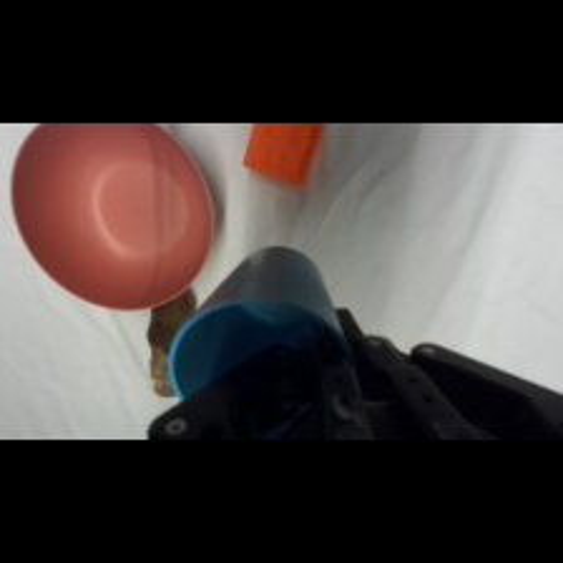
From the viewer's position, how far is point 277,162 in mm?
255

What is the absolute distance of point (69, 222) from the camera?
1.004 feet

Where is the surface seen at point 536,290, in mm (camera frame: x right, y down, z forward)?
(283, 6, 339)

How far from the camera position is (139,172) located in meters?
0.308

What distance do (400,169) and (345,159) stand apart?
0.184ft

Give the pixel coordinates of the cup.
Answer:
(257, 320)

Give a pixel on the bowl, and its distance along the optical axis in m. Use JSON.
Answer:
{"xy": [114, 214], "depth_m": 0.321}

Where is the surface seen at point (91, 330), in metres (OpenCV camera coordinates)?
(-0.230, 0.055, 0.367)

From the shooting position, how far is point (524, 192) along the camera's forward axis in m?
0.307

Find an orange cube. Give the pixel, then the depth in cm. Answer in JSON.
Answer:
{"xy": [285, 152], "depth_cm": 25.2}

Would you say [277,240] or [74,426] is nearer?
[277,240]

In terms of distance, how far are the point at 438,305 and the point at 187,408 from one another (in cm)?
33.2

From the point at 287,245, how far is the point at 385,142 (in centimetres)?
13.9

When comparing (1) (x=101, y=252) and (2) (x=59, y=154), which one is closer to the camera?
(2) (x=59, y=154)

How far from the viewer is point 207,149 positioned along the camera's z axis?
300mm

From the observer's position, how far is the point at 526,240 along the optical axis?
0.322 metres

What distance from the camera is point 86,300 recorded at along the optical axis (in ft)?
0.966

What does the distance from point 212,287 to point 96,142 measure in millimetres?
177

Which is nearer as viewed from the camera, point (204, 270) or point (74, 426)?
point (204, 270)

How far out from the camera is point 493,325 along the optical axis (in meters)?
0.353
